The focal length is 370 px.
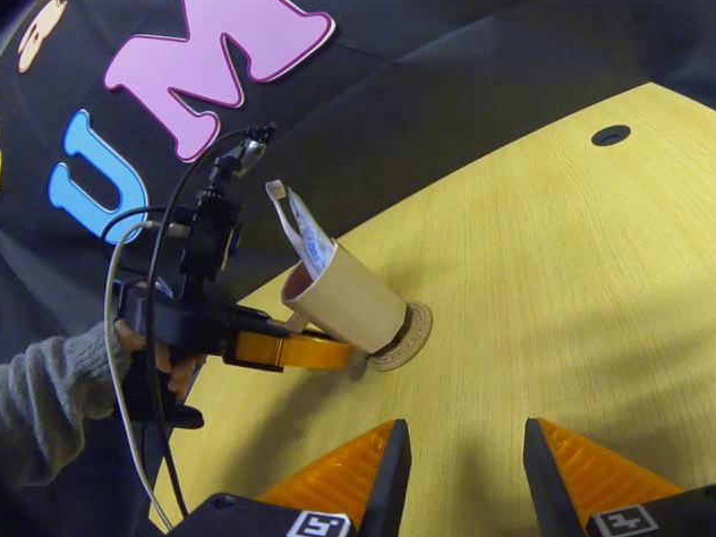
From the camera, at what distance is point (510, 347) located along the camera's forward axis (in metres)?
0.248

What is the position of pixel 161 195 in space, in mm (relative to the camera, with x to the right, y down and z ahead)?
(-410, -159, 654)

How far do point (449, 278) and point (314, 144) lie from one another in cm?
34.3

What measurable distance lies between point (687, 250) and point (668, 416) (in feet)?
0.446

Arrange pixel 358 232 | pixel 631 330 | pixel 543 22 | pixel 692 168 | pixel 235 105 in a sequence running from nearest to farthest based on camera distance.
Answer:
pixel 631 330 → pixel 692 168 → pixel 543 22 → pixel 235 105 → pixel 358 232

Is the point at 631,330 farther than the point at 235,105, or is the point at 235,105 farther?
the point at 235,105

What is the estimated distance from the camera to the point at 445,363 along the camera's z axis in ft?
0.946

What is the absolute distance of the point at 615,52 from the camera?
333 mm

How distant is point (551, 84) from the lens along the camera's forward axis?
1.343 feet

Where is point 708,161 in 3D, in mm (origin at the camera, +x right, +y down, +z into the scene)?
(298, -113, 196)

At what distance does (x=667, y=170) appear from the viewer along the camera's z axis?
23.1cm

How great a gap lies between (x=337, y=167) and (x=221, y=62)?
11.13 inches

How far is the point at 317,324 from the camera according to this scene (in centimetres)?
32.8

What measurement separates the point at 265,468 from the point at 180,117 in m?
0.592

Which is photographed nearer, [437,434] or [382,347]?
[437,434]

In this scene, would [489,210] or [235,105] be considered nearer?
[489,210]

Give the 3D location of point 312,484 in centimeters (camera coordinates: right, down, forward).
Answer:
(-2.1, 8.1, 10.3)

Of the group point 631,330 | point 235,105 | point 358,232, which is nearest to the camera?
point 631,330

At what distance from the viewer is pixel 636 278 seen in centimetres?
20.0

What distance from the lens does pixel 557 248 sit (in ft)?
0.924

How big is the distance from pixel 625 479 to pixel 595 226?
0.257 m

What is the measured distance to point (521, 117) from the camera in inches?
18.29

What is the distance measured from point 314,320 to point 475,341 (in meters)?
0.142
